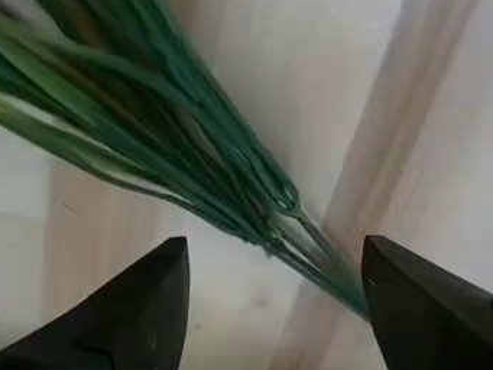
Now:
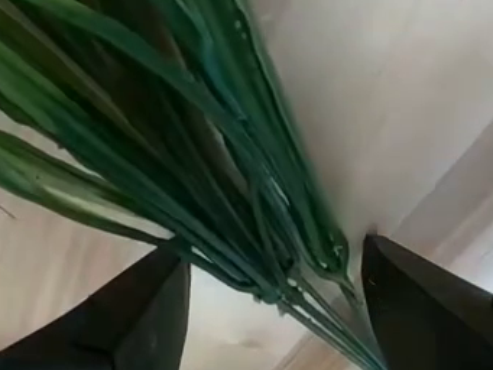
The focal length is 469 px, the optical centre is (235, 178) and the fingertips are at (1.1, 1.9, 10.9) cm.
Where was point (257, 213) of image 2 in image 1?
[232, 177]
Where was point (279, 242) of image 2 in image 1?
[253, 197]
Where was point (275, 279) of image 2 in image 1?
[254, 228]
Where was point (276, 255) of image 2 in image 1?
[255, 209]
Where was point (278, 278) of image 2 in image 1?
[259, 227]
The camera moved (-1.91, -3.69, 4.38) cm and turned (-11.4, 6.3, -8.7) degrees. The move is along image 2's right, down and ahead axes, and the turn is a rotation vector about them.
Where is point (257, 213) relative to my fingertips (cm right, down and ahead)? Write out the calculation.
Match in image 1: (232, 177)
Lens distortion: small
Corrected for the turn = (232, 177) rotated by (11.4, -6.3, 8.7) degrees = (187, 78)
Shift in y = 78 − 213 = -135 px
Pixels from centre = 78 − 178 = -100 px
Depth = (focal length × move down − pixels from centre × move ahead) ÷ shift = (469 × (-3.69) − (-100) × 4.38) ÷ (-135) = (-1730.61 − (-438)) ÷ (-135) = -1292.61 ÷ (-135) = 9.6 cm
Right of the camera = (x − centre x) × depth ÷ focal length = (257 − 235) × 9.6 ÷ 469 = 0.5 cm
Down from the camera = (y − centre y) × depth ÷ focal length = (213 − 178) × 9.6 ÷ 469 = 0.7 cm
Offset = (right, down, depth) − fingertips = (0.5, 0.7, 9.6) − (1.1, 1.9, 10.9) = (-0.6, -1.2, -1.3) cm
Between the fingers? maybe
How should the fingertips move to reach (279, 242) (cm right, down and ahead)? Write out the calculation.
Match in image 1: (253, 197)
Lens distortion: small
Corrected for the turn = (253, 197) rotated by (11.4, -6.3, 8.7) degrees = (205, 102)
Shift in y = 102 − 242 = -140 px
Pixels from centre = 102 − 178 = -76 px
Depth = (focal length × move down − pixels from centre × move ahead) ÷ shift = (469 × (-3.69) − (-76) × 4.38) ÷ (-140) = (-1730.61 − (-332.88)) ÷ (-140) = -1397.73 ÷ (-140) = 10.0 cm
Right of the camera = (x − centre x) × depth ÷ focal length = (279 − 235) × 10.0 ÷ 469 = 0.9 cm
Down from the camera = (y − centre y) × depth ÷ focal length = (242 − 178) × 10.0 ÷ 469 = 1.4 cm
Offset = (right, down, depth) − fingertips = (0.9, 1.4, 10.0) − (1.1, 1.9, 10.9) = (-0.2, -0.5, -0.9) cm
Between the fingers? yes
